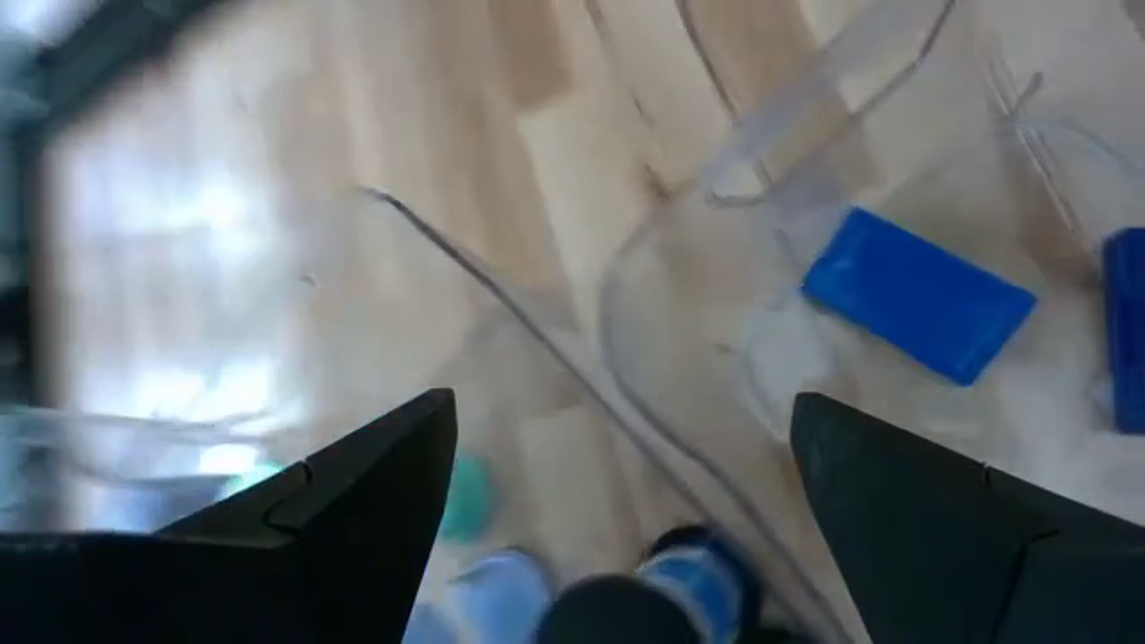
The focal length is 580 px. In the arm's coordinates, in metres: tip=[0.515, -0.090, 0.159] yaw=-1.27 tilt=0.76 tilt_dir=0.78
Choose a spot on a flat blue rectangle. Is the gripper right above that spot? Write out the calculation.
Flat blue rectangle: at (916, 294)
Spot straight below the gripper: (742, 471)
Gap right in the picture ≈ 0.067 m
Gap up in the picture ≈ 0.055 m
Picture right, in the arm's axes = (cos(yaw), sin(yaw)) = (cos(-1.27), sin(-1.27)) = (0.296, -0.955)
Picture up, in the arm's axes = (-sin(yaw), cos(yaw)) = (0.955, 0.296)
Move = gap right * picture right + gap up * picture up = 0.067 * (0.296, -0.955) + 0.055 * (0.955, 0.296) = (0.072, -0.048) m
Goal = tip + move = (0.515, -0.090) + (0.072, -0.048) = (0.587, -0.138) m
Distance to move = sqrt(0.072^2 + (-0.048)^2) = 0.087 m
Lined up (within 0.02 m)? 0.087 >= 0.02, so no
